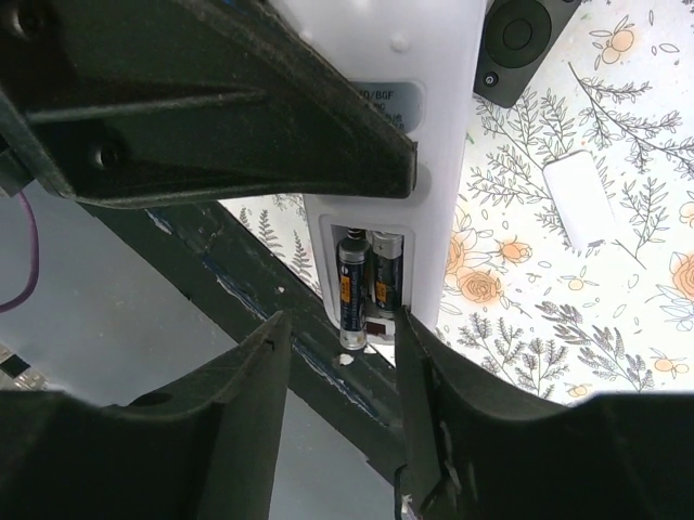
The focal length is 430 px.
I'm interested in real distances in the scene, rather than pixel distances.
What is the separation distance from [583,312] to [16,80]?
1.065 feet

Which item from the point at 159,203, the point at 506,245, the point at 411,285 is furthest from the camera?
the point at 506,245

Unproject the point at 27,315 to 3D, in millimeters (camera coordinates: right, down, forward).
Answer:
(-427, 68, 562)

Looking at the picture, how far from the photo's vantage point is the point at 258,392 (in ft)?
0.286

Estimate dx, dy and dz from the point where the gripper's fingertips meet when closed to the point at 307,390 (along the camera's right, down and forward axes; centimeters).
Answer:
(-4.0, 11.2, 29.5)

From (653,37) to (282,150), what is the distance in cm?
22.5

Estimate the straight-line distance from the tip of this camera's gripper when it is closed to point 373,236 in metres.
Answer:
0.040

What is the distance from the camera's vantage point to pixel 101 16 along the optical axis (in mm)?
79

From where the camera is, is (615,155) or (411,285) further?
(615,155)

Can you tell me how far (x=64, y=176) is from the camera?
0.311 feet

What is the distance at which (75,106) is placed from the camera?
0.284 feet

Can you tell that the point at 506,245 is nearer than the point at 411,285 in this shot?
No

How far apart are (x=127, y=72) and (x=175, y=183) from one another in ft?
0.083

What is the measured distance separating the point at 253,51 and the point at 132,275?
426mm

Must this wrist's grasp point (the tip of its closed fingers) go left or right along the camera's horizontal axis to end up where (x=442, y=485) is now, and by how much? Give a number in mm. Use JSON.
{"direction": "right", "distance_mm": 18}

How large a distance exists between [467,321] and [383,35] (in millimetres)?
287

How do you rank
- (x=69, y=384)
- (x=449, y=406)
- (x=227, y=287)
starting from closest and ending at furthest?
(x=449, y=406) < (x=227, y=287) < (x=69, y=384)

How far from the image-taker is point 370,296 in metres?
0.146

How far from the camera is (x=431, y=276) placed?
12.8cm

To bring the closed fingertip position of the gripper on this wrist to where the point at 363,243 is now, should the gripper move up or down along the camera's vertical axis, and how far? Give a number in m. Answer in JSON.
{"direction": "up", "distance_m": 0.025}

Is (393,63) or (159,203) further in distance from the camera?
(159,203)

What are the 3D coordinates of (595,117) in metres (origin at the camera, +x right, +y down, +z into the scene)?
(0.140, -0.083, 0.237)

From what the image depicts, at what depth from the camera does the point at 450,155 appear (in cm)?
9.7

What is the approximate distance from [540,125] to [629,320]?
0.151 metres

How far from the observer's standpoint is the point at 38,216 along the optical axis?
0.449m

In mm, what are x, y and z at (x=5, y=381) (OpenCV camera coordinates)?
(-538, 185, 663)

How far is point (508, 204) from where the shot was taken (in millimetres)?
278
